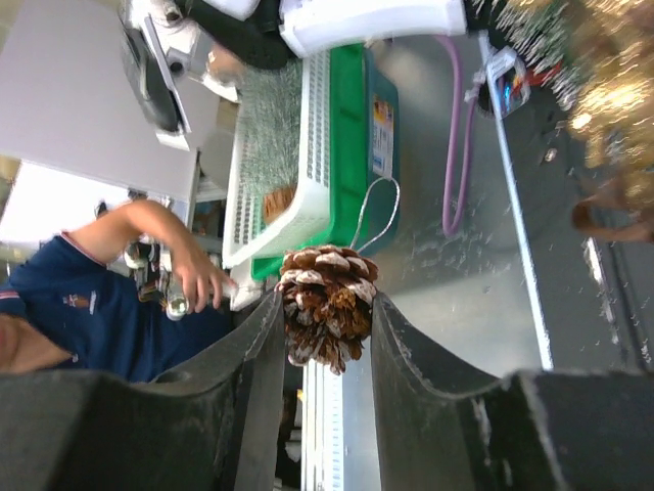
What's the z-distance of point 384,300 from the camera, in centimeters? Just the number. 13.1
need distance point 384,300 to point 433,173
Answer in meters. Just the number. 0.460
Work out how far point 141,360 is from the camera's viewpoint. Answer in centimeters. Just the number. 85.6
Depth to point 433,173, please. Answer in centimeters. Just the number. 55.5
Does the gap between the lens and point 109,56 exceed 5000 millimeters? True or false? False.
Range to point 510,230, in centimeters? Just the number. 43.4
